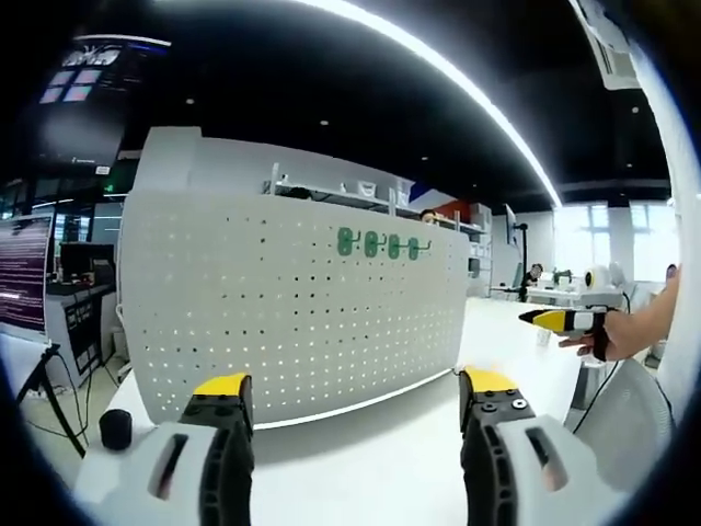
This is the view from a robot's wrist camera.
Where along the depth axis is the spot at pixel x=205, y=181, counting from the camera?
7 ft

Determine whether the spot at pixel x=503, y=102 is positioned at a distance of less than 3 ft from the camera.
no

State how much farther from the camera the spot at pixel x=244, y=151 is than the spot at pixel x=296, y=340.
7 ft

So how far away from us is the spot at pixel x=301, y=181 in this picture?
9 ft

